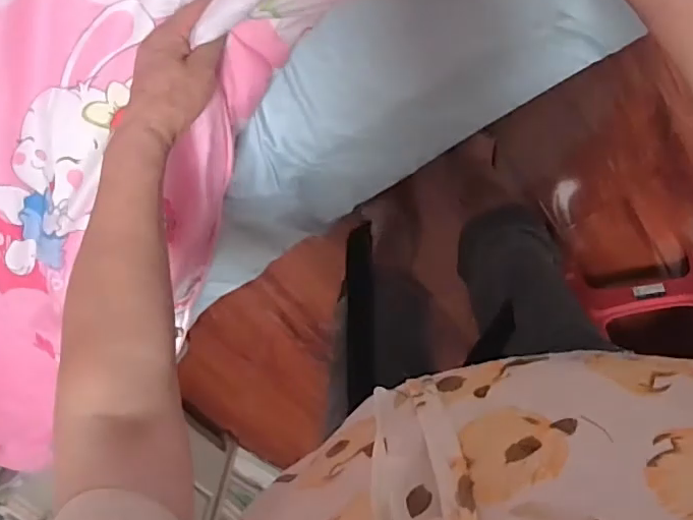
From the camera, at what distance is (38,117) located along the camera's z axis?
0.572 metres

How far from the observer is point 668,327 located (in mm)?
1160

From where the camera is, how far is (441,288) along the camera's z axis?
1.136 meters

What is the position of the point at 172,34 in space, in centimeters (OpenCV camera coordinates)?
(-13.4, -16.9, 44.1)

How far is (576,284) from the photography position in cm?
115.7

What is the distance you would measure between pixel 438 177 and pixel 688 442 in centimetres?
85.4

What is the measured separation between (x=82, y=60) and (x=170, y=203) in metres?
0.162

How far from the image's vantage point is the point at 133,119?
0.418 metres

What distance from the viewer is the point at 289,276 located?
1.322 m

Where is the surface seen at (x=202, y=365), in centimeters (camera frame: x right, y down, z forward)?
(-34.0, 24.8, 143.1)

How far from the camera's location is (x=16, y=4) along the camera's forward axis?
48.9 cm

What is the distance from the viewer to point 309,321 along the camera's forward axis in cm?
132.3

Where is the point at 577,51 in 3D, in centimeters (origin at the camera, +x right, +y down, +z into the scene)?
(24.1, -22.0, 60.2)

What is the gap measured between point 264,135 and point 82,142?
0.610 ft

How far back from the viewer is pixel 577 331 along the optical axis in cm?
71.5
